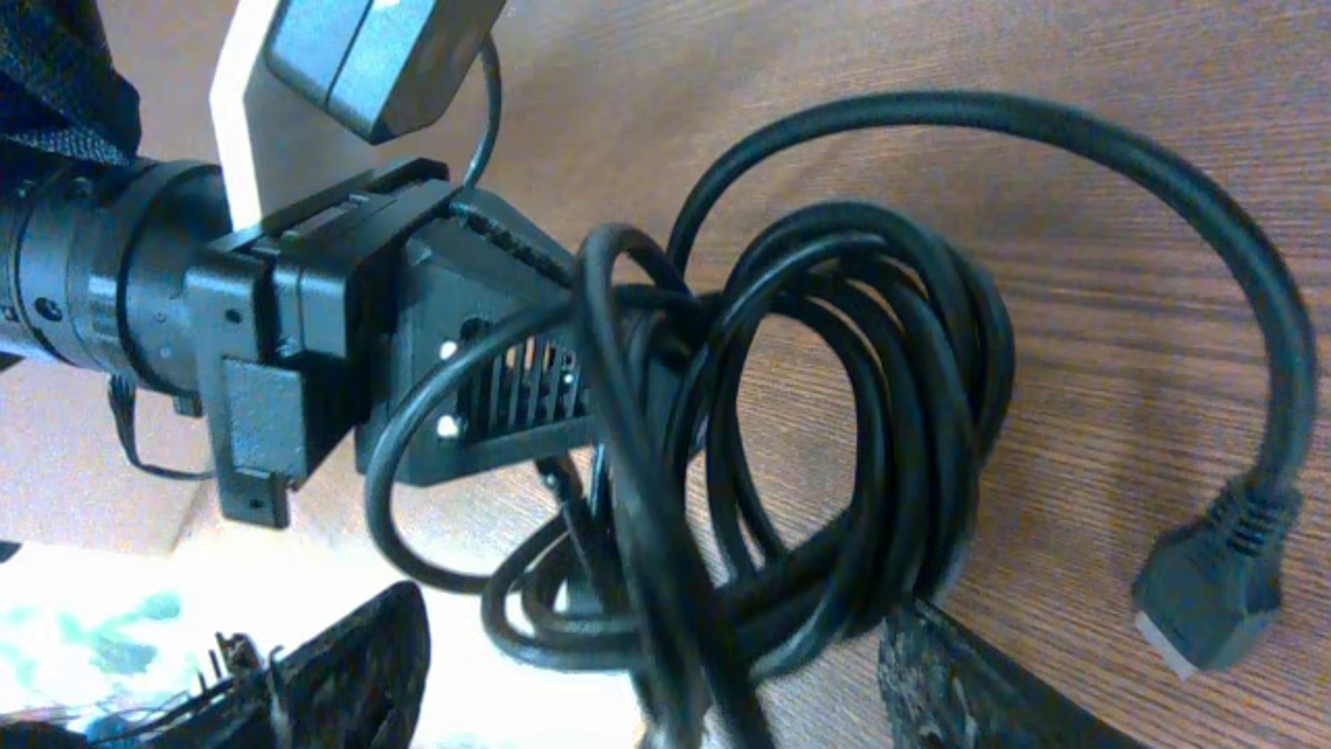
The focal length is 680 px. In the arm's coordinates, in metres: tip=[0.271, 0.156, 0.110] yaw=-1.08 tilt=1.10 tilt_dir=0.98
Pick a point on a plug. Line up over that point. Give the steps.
Plug: at (1209, 581)
Going straight down, the gripper lands at: (774, 639)
Gap right in the image: about 0.055 m
Gap up in the image: about 0.015 m
Image right, in the arm's axes = (cos(yaw), sin(yaw)) = (cos(-1.08), sin(-1.08)) = (0.471, -0.882)
Image up, in the arm's axes = (-sin(yaw), cos(yaw)) = (0.882, 0.471)
Move = gap right * image right + gap up * image up = 0.055 * (0.471, -0.882) + 0.015 * (0.882, 0.471) = (0.039, -0.041) m
Goal = tip + move = (0.271, 0.156) + (0.039, -0.041) = (0.310, 0.115) m
Length of the move = sqrt(0.039^2 + (-0.041)^2) = 0.057 m
Lined up before moving (within 0.02 m)? 0.057 >= 0.02, so no
